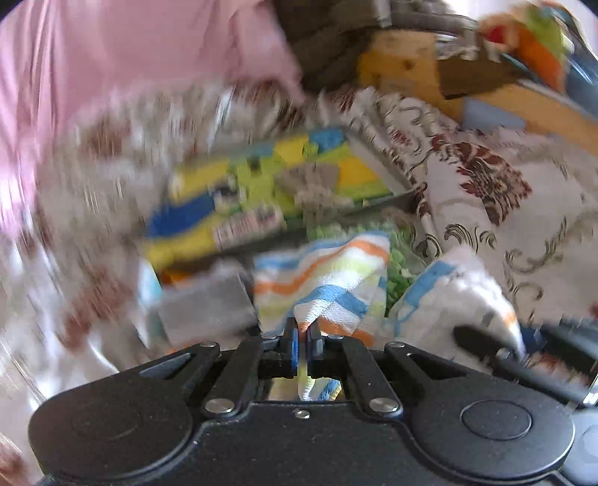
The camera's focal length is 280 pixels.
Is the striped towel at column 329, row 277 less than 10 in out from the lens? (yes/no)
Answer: Yes.
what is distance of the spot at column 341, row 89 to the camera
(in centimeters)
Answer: 61 cm.
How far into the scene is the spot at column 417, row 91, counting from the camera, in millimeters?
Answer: 470 mm.
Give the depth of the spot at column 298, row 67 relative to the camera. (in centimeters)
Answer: 59 cm.
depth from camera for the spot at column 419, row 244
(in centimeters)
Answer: 28 cm.
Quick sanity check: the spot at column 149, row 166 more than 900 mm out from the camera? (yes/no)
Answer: No.
